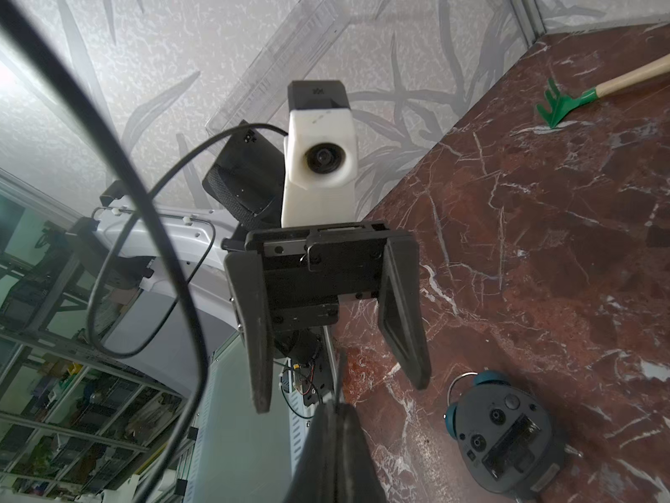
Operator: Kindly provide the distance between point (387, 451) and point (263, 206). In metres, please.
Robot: A straight line from point (387, 451) to point (263, 206) would be 0.342 metres long.
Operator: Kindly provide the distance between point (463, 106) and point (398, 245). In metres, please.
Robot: A straight line from point (463, 106) to point (398, 245) would be 0.689 metres long.
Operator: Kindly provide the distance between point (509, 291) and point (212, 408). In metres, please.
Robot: A straight line from point (509, 291) to point (212, 408) would be 0.800 metres long.
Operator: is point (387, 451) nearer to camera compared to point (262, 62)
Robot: yes
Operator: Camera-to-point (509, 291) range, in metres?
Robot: The distance between the lens and point (509, 291) is 0.372 metres.
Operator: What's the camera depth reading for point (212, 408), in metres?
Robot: The distance from the camera to point (212, 408) comes out to 0.792 metres.
